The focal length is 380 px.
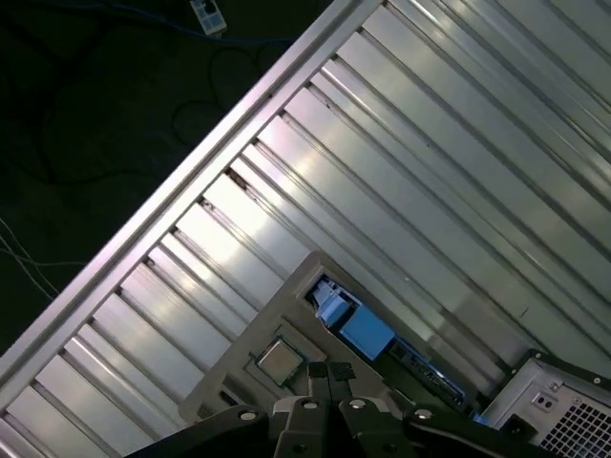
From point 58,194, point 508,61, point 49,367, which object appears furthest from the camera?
point 58,194

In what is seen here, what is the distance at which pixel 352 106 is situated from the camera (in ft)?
1.274

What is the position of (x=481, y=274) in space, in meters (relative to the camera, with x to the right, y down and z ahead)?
(0.182, 0.042, 0.385)

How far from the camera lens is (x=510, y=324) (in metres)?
0.383

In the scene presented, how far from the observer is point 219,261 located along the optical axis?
0.377 m

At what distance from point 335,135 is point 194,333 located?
243 mm

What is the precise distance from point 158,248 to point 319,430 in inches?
12.41

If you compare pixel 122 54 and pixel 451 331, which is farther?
pixel 122 54

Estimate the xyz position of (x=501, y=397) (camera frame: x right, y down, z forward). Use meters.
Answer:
(0.195, 0.162, 0.369)

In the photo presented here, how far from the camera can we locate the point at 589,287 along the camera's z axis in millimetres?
389

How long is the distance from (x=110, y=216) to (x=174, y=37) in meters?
0.610

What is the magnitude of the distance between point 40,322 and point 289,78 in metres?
0.347

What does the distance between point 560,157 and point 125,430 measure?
521 millimetres

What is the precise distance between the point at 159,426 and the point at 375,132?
0.364 metres

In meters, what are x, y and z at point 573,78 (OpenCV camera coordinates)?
(0.287, -0.164, 0.398)

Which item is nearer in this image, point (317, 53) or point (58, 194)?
point (317, 53)

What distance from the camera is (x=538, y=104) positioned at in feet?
1.297

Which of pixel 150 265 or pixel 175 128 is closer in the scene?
pixel 150 265

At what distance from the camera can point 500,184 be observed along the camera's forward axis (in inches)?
15.35

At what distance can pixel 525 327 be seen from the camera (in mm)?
383

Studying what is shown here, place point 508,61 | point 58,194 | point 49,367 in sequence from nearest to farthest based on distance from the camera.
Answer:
point 49,367
point 508,61
point 58,194

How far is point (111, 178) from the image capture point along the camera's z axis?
3.908 feet

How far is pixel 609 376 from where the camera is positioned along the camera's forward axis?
1.265ft
